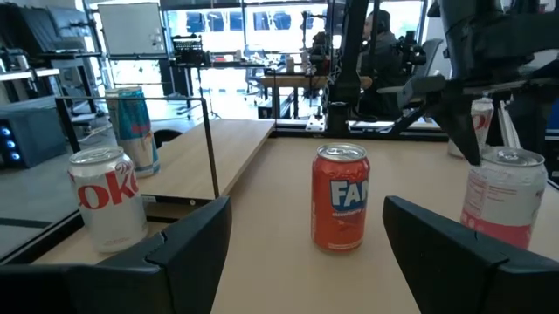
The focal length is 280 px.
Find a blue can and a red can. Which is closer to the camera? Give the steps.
Blue can: at (128, 113), depth ≈ 39.5 cm
Red can: at (341, 164), depth ≈ 30.0 cm
Depths: 30.0 < 39.5
Answer: red can
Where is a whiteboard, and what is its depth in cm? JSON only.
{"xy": [133, 29], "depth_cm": 390.8}
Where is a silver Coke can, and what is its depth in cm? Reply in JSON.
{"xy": [101, 174], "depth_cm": 30.7}
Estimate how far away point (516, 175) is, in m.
0.268
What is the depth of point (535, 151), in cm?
29.7
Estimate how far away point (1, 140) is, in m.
2.750
